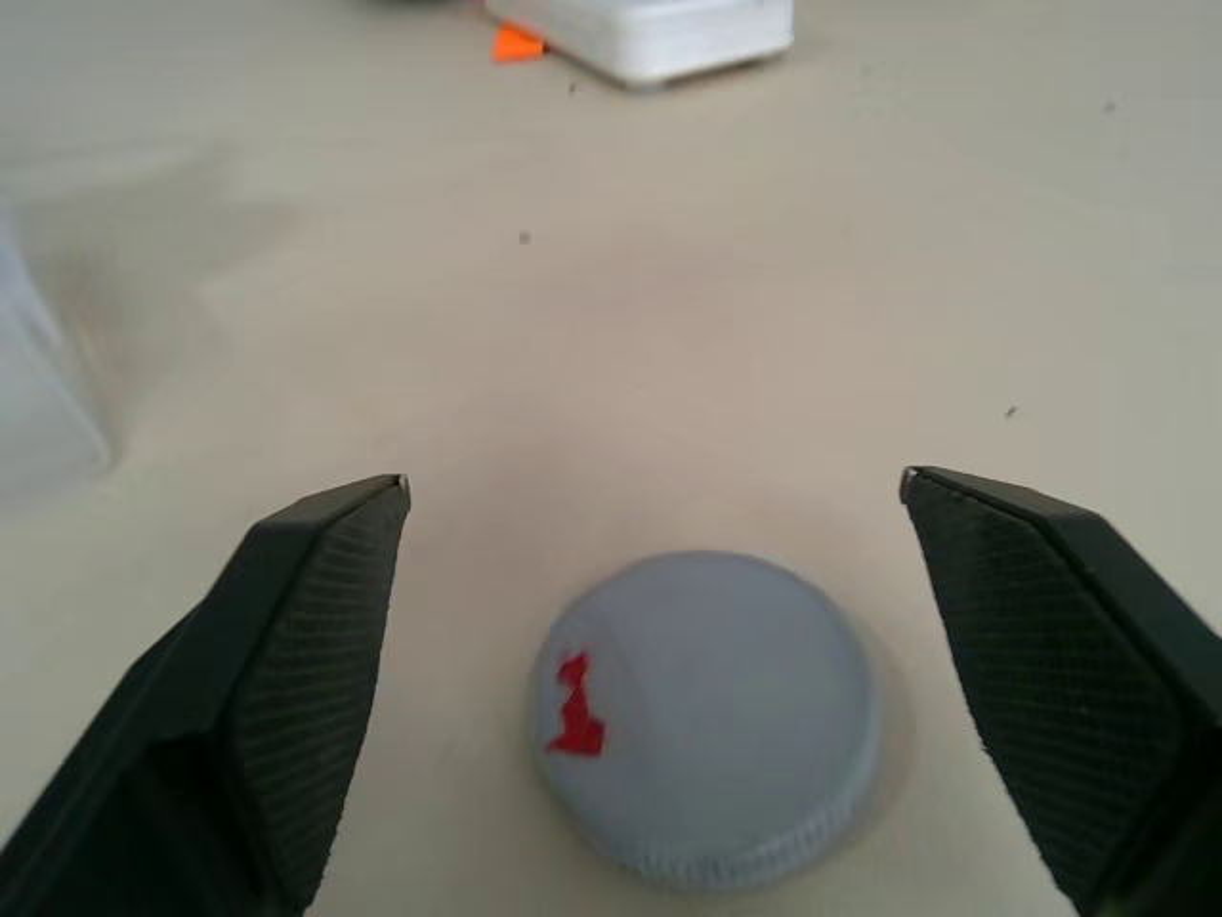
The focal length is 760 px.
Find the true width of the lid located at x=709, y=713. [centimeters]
5.3 cm
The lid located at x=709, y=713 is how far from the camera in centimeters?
11.3 cm
